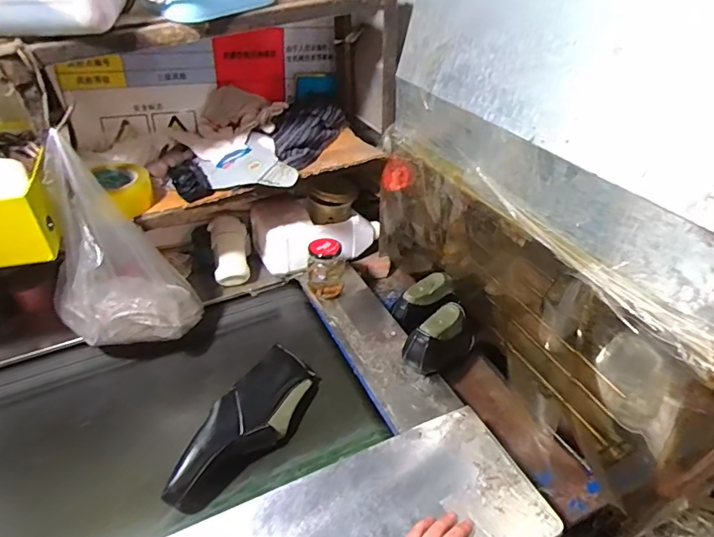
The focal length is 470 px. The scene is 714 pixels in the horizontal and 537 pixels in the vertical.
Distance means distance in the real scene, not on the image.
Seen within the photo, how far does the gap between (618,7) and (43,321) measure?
3.766ft

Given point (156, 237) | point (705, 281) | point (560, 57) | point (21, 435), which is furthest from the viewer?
point (156, 237)

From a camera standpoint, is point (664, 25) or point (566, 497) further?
point (566, 497)

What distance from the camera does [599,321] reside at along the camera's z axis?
2.100 ft

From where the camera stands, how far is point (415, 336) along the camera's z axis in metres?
0.833

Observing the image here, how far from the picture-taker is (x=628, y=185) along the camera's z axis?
528mm

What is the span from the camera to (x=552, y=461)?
80.0 cm

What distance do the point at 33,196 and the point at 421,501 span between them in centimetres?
70.9

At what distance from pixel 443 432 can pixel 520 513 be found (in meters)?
0.151

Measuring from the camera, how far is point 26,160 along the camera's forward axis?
2.481ft

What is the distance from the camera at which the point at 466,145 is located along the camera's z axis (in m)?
0.767

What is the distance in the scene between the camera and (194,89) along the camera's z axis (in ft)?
3.253

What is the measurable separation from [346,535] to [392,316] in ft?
1.457

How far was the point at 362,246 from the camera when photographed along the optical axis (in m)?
1.129

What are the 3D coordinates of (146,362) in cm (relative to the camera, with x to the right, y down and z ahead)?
(-41.0, 18.2, 90.9)

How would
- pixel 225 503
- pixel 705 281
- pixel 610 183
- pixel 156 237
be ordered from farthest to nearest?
pixel 156 237 → pixel 225 503 → pixel 610 183 → pixel 705 281

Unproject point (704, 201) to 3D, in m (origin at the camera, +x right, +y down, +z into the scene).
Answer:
(0.346, -0.066, 0.467)

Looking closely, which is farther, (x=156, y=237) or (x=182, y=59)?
(x=156, y=237)

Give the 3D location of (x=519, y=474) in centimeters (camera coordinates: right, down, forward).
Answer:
(24.1, 30.4, 69.1)

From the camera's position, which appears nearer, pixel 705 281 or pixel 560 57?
pixel 705 281

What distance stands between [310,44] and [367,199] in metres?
0.386

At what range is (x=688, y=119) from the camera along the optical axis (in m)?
0.478

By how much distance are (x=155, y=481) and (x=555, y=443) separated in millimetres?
661
